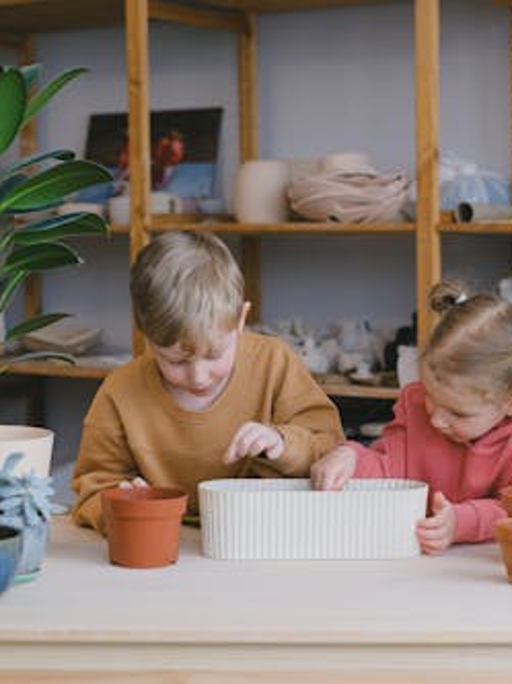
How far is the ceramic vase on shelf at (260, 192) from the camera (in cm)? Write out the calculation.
Edges: (260, 159), (260, 224)
Physical span ≈ 17.4 cm
Span in pixels = 224 − 159 = 65 px
Focal length ≈ 1420 px
Depth = focal length × physical span / span in pixels = 1420 × 17.4 / 65 = 380.1 cm
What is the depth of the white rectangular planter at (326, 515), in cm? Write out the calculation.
Edges: (198, 515), (425, 515)
Physical span ≈ 29.0 cm
Span in pixels = 425 − 198 = 227 px
Depth = focal length × physical span / span in pixels = 1420 × 29.0 / 227 = 181.4 cm
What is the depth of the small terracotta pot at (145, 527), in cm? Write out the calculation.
Edges: (103, 512), (186, 512)
Physical span ≈ 10.4 cm
Span in pixels = 186 − 103 = 83 px
Depth = focal length × physical span / span in pixels = 1420 × 10.4 / 83 = 177.9 cm
